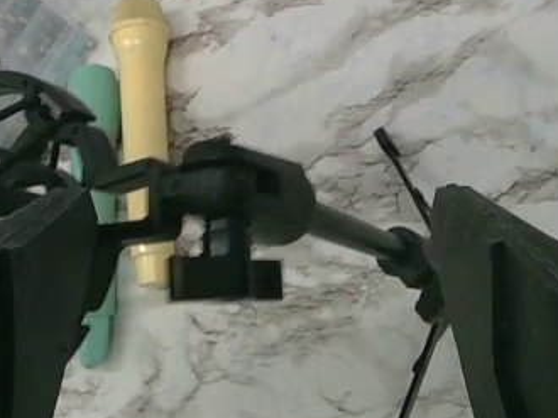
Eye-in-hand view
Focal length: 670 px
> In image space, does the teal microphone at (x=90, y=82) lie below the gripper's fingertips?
Nope
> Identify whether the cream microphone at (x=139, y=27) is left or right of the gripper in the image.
Left
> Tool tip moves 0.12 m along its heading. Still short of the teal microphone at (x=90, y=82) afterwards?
Yep
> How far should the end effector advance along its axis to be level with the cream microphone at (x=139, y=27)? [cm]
31.3 cm
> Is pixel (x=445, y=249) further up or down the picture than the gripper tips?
Down
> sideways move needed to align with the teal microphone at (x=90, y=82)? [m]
Left by 0.151 m
